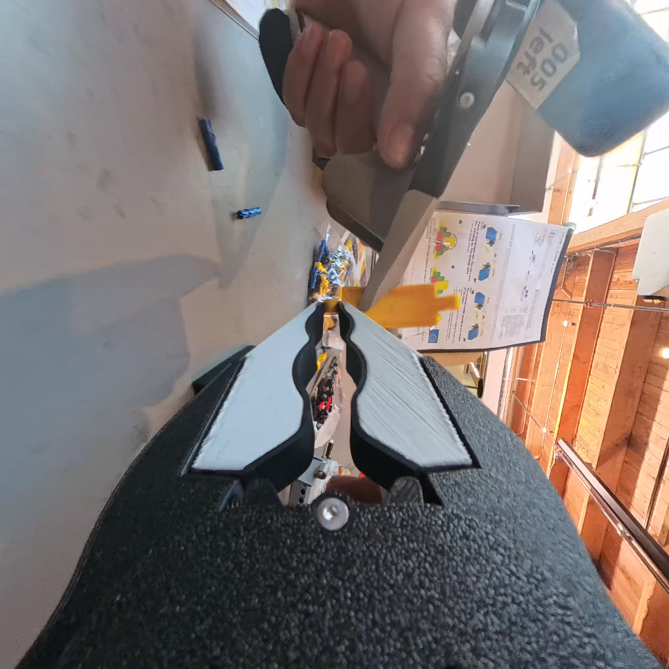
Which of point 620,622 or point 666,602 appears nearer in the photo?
point 620,622

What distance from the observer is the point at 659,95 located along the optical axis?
126 mm

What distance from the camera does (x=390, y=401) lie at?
0.080 m

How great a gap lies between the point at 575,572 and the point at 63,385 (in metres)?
0.155

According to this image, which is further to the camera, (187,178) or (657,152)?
(657,152)

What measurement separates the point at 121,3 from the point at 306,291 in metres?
0.216

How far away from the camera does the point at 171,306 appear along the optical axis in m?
0.146

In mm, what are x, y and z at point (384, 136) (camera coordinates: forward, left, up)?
(130, -23, 91)

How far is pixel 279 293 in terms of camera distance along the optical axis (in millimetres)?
250

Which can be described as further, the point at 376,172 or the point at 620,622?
the point at 376,172

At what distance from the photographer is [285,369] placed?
9.1cm

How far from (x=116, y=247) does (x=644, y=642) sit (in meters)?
5.428

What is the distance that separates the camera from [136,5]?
11.4 cm

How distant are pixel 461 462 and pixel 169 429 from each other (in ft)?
0.236

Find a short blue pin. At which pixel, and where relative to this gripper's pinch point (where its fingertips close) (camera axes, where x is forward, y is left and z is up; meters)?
(248, 213), offset (0.035, 0.057, 0.067)

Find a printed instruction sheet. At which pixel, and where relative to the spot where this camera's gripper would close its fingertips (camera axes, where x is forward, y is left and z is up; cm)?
(489,282), offset (45.4, -33.5, 9.9)

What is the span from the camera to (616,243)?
3.937 m

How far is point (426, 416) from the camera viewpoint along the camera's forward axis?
7.6cm

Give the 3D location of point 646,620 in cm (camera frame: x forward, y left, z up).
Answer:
(286.1, -318.4, -291.0)
